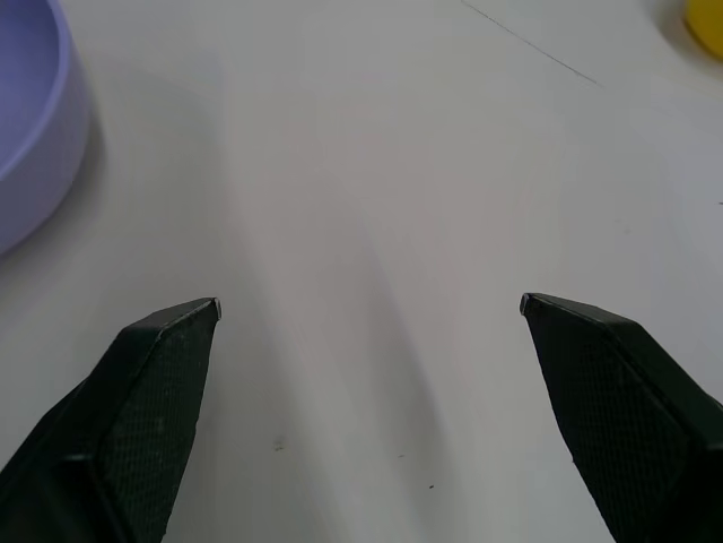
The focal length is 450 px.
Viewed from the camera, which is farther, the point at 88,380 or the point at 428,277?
the point at 428,277

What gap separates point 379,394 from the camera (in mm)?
155

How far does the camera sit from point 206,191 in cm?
17.7

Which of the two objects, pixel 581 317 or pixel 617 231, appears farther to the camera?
pixel 617 231

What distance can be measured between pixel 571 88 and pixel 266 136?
6.10 inches

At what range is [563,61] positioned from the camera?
0.231 metres

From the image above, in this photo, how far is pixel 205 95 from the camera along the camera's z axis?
0.192 meters

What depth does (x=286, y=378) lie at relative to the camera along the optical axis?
0.506 ft

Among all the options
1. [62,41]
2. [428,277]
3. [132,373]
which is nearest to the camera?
[132,373]

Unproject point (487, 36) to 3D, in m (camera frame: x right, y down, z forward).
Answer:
(0.069, -0.123, 0.233)

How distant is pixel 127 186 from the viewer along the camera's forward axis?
17.2cm

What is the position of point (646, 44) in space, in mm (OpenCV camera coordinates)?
(159, -124, 241)

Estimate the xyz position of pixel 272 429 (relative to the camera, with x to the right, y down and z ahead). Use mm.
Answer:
(-27, 52, 147)

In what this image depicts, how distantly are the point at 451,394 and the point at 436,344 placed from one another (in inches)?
0.71

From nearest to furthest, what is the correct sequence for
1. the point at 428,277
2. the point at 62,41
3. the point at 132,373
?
the point at 132,373, the point at 62,41, the point at 428,277

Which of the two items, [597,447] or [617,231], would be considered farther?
[617,231]

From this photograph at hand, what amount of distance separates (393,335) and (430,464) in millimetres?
45

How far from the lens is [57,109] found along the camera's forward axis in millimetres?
121

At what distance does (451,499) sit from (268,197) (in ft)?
0.420

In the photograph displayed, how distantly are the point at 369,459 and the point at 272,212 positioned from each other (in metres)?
0.099

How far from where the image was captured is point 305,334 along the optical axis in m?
0.161

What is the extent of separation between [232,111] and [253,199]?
0.144 feet

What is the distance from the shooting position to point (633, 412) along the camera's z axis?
0.065 meters
